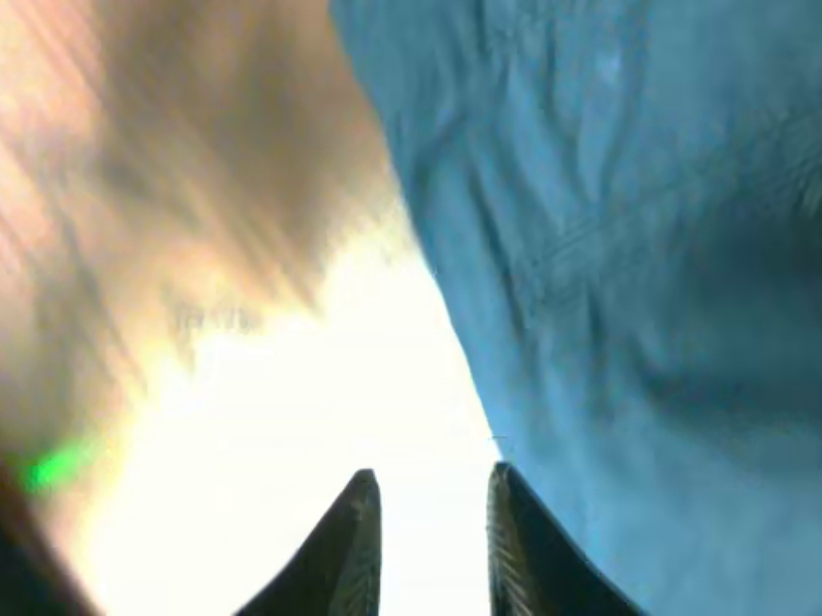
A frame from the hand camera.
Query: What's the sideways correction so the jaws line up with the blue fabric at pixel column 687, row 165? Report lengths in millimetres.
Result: 69 millimetres right to line up with the blue fabric at pixel column 687, row 165.
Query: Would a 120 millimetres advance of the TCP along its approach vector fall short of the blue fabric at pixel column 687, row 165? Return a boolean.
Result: False
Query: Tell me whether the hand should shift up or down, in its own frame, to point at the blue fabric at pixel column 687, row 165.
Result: For pointing at the blue fabric at pixel column 687, row 165, the required vertical shift in the end effector's frame is up.
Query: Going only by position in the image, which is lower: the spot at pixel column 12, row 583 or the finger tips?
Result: In the image, the spot at pixel column 12, row 583 appears lower than the finger tips.
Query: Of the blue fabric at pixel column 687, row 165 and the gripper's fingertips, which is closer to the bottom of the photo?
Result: The gripper's fingertips are nearer the bottom of the photo than the blue fabric at pixel column 687, row 165.
